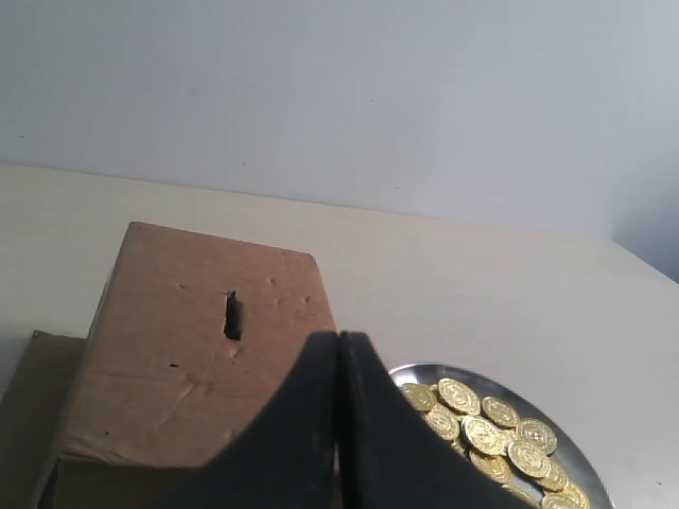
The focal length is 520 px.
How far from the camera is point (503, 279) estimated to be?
29.08 inches

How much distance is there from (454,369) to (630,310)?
45.0 centimetres

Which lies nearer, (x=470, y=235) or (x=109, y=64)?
(x=109, y=64)

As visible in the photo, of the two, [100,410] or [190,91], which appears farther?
[190,91]

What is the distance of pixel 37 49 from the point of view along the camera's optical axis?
0.548 m

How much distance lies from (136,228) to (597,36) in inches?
28.83

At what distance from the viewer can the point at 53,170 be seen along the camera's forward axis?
0.619m

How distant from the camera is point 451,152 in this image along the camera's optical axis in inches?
31.84

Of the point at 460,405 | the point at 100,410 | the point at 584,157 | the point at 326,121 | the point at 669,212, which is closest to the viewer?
the point at 100,410

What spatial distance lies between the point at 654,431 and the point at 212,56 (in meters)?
0.616

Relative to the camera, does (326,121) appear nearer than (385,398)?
No

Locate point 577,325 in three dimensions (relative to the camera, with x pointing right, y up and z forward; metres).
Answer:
(0.311, -0.122, 0.682)

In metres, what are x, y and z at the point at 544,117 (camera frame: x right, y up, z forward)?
(0.328, 0.181, 0.833)

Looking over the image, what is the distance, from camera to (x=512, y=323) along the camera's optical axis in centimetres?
63.1

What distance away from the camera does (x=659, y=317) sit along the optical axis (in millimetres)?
791

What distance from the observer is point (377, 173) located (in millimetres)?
783

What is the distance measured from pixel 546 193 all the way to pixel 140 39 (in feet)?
2.302

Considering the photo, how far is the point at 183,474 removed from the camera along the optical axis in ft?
0.681

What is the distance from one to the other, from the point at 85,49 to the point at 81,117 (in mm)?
77

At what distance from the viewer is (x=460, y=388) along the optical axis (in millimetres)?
463

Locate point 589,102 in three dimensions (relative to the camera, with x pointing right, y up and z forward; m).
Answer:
(0.404, 0.207, 0.847)

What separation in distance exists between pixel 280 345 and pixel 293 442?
22.0cm

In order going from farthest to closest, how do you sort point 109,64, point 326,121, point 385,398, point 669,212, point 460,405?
point 669,212
point 326,121
point 109,64
point 460,405
point 385,398
